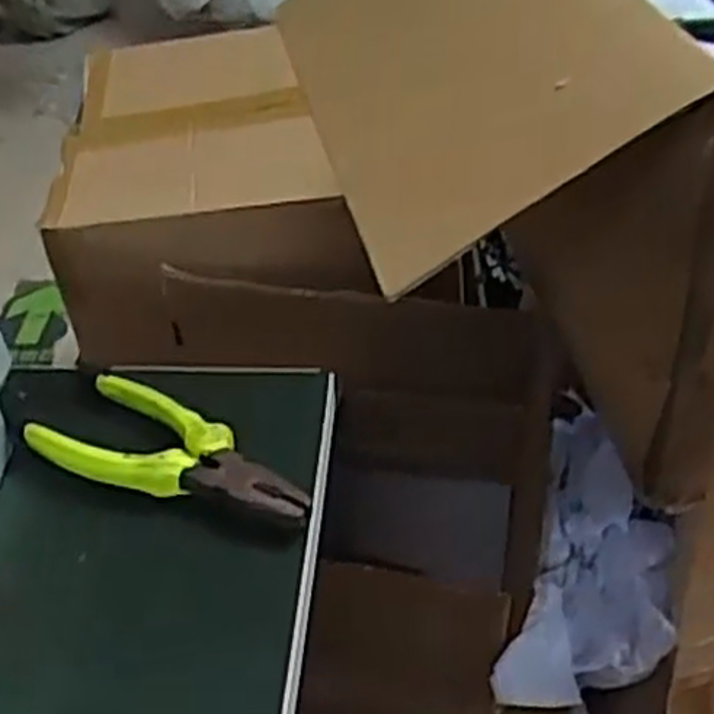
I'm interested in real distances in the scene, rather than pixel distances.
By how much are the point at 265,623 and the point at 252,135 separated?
0.790 meters

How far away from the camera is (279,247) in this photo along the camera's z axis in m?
1.036

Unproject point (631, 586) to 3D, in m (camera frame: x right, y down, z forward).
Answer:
(0.186, 0.157, 0.712)

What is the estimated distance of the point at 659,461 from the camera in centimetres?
61.7

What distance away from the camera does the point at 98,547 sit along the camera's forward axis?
45.1 cm

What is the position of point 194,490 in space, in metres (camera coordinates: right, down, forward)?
(-0.074, 0.061, 0.461)

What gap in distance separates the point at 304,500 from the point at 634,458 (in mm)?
290

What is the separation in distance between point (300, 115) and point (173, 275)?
0.297 m

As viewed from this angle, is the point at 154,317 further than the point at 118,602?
Yes

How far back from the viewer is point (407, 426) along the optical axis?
3.386ft

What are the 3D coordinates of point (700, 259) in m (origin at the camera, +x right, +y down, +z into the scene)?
(0.170, -0.048, 0.527)

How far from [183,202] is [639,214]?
0.756m

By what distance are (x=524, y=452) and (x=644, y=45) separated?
0.378 meters

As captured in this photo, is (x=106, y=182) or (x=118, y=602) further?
(x=106, y=182)

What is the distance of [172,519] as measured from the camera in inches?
18.10

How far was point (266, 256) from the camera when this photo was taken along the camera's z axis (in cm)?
104.2

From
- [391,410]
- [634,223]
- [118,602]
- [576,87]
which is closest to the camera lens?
[118,602]

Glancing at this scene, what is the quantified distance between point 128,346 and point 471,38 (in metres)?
0.549

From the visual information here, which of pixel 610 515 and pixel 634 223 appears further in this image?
pixel 610 515

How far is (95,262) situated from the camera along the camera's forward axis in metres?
1.048

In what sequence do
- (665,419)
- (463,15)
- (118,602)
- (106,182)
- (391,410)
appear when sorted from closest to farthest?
(118,602) → (665,419) → (463,15) → (391,410) → (106,182)

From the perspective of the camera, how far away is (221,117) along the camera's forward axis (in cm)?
110.3

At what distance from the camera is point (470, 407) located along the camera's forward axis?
0.986 m
